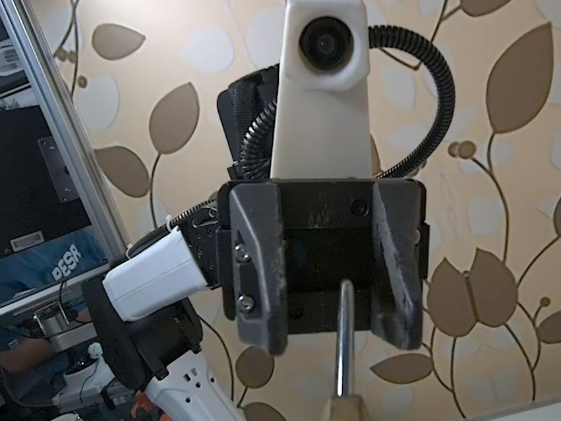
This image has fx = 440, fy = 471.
Point (105,65) lies at roughly 76.3 cm from the camera.
A string stretched from point (174,158) to point (18,189) would measure 31.1 cm.
Of point (18,189) and point (171,106), the camera is closer to point (171,106).
Point (105,65) and point (169,299) sit about 47.6 cm from each other.
Depth-wise, point (169,299) exceeds point (320,234) by 21.7 cm.
